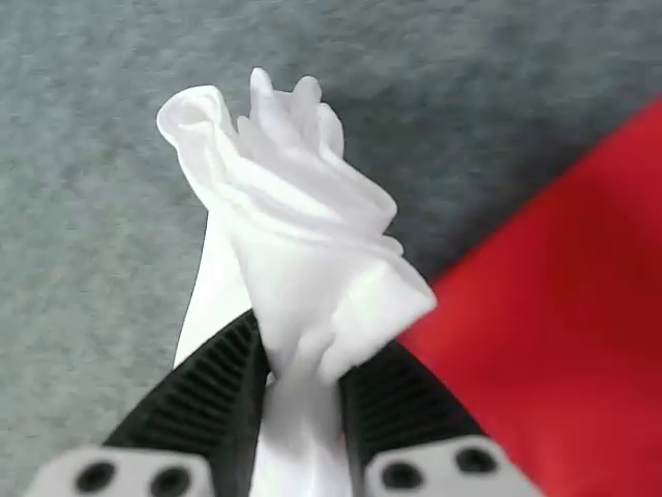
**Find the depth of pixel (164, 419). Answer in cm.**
Close to 8.7 cm.

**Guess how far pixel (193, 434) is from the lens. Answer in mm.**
Somewhere near 85 mm.

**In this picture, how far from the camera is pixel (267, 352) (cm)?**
The camera is 11.8 cm from pixel (267, 352).

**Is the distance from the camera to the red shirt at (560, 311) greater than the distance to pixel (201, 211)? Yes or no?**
no

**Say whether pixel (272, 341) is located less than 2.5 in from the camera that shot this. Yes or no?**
no

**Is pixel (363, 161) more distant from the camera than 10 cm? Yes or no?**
yes

